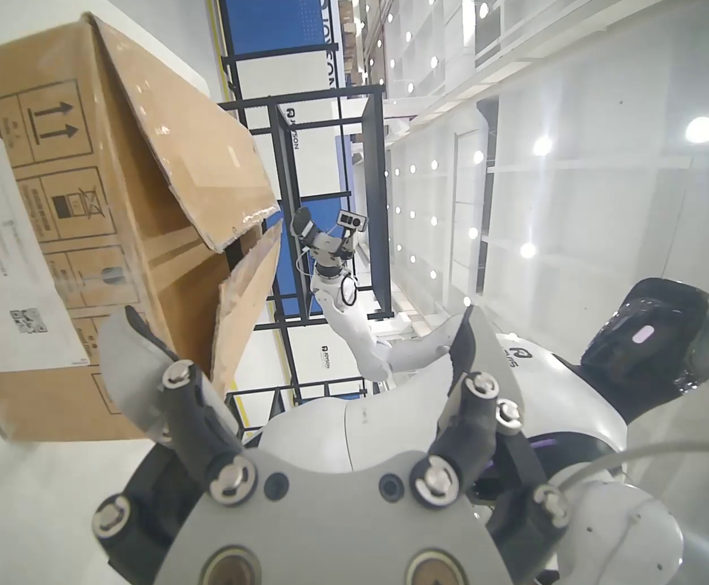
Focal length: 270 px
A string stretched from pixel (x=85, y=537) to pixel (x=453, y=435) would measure 0.36 meters.
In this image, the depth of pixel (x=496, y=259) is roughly 5.67 meters.
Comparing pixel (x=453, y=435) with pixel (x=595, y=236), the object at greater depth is pixel (x=595, y=236).
